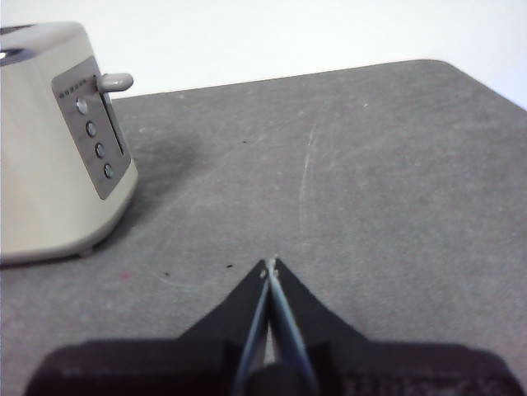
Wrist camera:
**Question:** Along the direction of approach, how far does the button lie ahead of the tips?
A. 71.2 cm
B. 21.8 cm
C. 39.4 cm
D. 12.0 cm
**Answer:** B.

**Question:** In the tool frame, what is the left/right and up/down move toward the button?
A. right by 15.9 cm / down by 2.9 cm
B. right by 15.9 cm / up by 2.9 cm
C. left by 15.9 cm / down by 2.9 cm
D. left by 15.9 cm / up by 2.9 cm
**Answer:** D.

